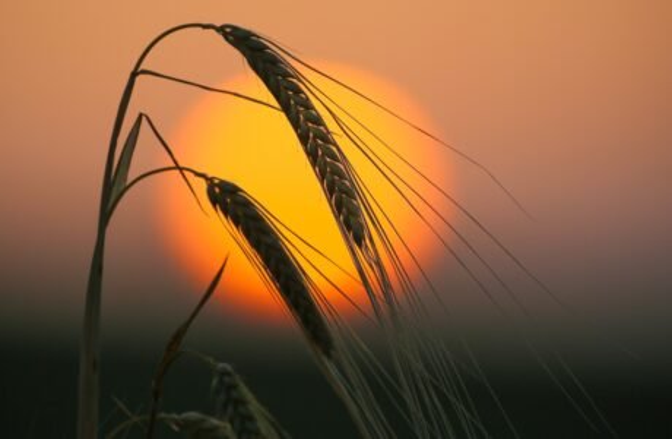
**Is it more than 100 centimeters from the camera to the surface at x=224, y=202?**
no

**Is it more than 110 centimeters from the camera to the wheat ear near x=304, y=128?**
no

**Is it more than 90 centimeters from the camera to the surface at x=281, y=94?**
no

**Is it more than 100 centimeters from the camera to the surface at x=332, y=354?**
no

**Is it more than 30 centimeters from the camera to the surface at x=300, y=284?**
yes

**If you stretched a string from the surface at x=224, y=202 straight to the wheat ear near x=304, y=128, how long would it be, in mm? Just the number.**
42

